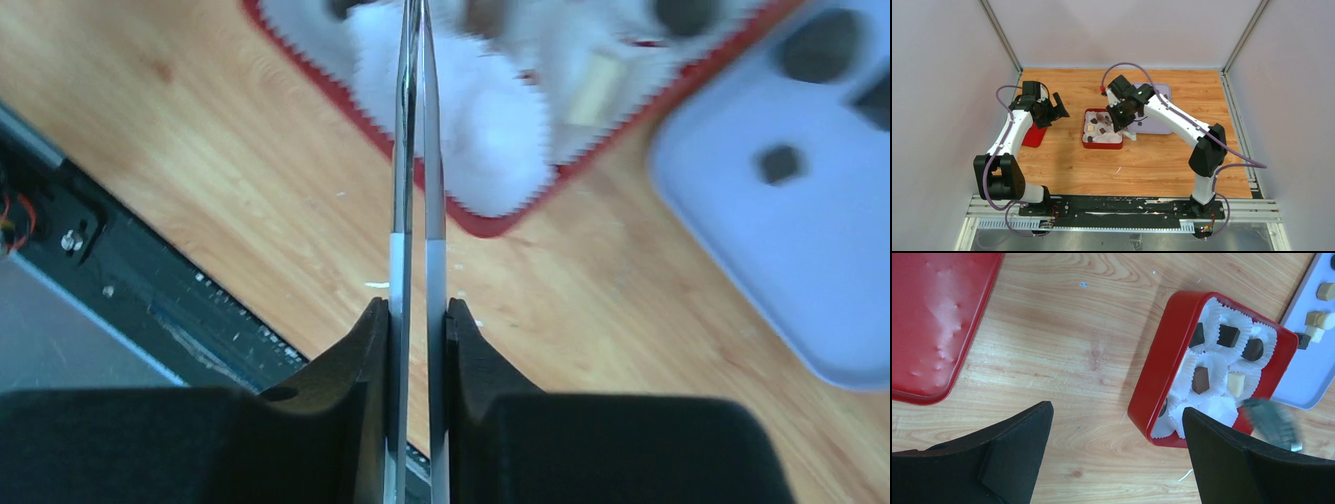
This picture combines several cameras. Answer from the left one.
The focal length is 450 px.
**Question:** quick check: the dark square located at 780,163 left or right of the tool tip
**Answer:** Right

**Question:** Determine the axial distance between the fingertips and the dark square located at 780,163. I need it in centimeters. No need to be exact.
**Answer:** About 11 centimeters

